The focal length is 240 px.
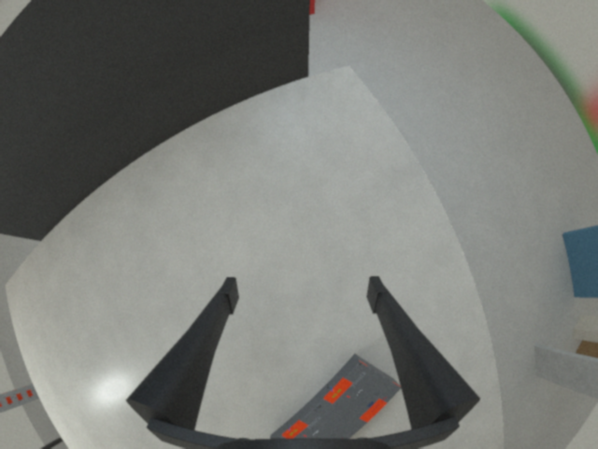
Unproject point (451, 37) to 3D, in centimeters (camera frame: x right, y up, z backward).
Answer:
(148.6, 181.3, -143.6)

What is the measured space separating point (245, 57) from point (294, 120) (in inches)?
8.02

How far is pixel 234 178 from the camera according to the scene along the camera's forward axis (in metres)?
0.242

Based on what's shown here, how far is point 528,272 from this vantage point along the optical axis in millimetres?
1071

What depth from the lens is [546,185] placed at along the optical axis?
117.4 cm

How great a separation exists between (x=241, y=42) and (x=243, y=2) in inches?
3.01

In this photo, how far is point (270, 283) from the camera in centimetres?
22.3

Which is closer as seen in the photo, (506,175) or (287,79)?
(287,79)

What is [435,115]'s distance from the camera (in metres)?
1.261

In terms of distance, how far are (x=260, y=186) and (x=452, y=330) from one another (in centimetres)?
26.8

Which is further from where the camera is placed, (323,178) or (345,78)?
(345,78)

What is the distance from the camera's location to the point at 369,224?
9.09 inches

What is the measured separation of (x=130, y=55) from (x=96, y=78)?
0.202 ft

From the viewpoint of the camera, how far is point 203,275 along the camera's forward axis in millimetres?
225

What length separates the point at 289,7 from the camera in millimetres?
256

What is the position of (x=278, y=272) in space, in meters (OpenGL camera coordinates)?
(-0.019, -0.047, -0.225)

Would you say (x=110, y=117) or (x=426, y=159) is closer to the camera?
(x=110, y=117)
